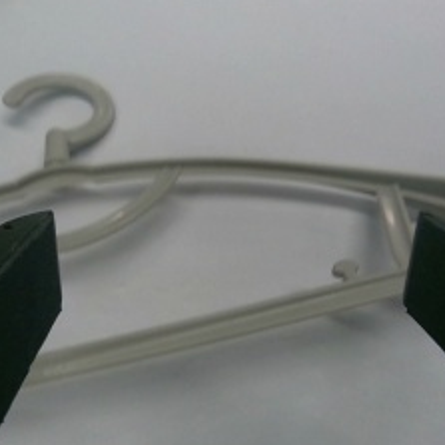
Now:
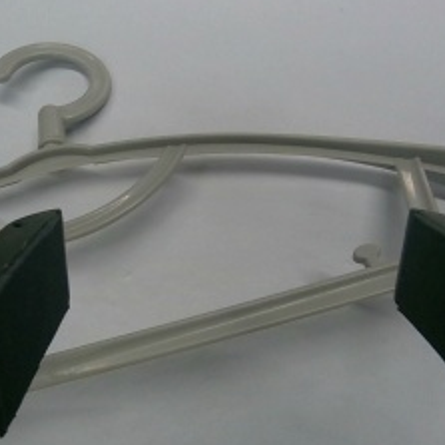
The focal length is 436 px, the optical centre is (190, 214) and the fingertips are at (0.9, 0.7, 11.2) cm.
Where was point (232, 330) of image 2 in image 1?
[217, 334]
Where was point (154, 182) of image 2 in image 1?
[149, 200]
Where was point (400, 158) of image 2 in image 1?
[380, 185]
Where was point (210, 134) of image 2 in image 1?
[204, 160]
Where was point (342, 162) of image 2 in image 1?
[326, 188]
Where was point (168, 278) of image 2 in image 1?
[158, 290]
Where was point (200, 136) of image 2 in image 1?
[195, 159]
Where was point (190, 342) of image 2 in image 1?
[176, 348]
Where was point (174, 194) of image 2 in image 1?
[168, 213]
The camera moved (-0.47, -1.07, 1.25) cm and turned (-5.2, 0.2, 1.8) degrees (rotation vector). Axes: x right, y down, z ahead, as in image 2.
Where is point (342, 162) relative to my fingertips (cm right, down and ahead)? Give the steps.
Same point in image 1: (326, 188)
Lens distortion: small
With the camera's turn undone = (326, 188) rotated by (5.2, -0.2, -1.8) degrees = (324, 144)
Disparity in x = 324 − 342 = -18 px
Pixels from centre = 324 − 190 = 134 px
Depth = (focal length × move right − pixels from centre × move ahead) ÷ disparity = (436 × (-0.47) − 134 × 1.25) ÷ (-18) = (-204.92 − 167.5) ÷ (-18) = -372.42 ÷ (-18) = 20.7 cm
Right of the camera = (x − centre x) × depth ÷ focal length = (342 − 190) × 20.7 ÷ 436 = 7.2 cm
Down from the camera = (y − centre y) × depth ÷ focal length = (162 − 214) × 20.7 ÷ 436 = -2.5 cm
Offset = (right, down, depth) − fingertips = (7.2, -2.5, 20.7) − (0.9, 0.7, 11.2) = (6.3, -3.2, 9.5) cm
Between the fingers? no
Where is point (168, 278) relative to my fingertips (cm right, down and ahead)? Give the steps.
Same point in image 1: (158, 290)
Lens distortion: small
With the camera's turn undone = (158, 290) rotated by (5.2, -0.2, -1.8) degrees = (159, 251)
Disparity in y = 251 − 278 = -27 px
Pixels from centre = 251 − 214 = 37 px
Depth = (focal length × move down − pixels from centre × move ahead) ÷ disparity = (436 × (-1.07) − 37 × 1.25) ÷ (-27) = (-466.52 − 46.25) ÷ (-27) = -512.77 ÷ (-27) = 19.0 cm
Right of the camera = (x − centre x) × depth ÷ focal length = (168 − 190) × 19.0 ÷ 436 = -1.0 cm
Down from the camera = (y − centre y) × depth ÷ focal length = (278 − 214) × 19.0 ÷ 436 = 2.8 cm
Offset = (right, down, depth) − fingertips = (-1.0, 2.8, 19.0) − (0.9, 0.7, 11.2) = (-1.9, 2.1, 7.8) cm
Between the fingers? no
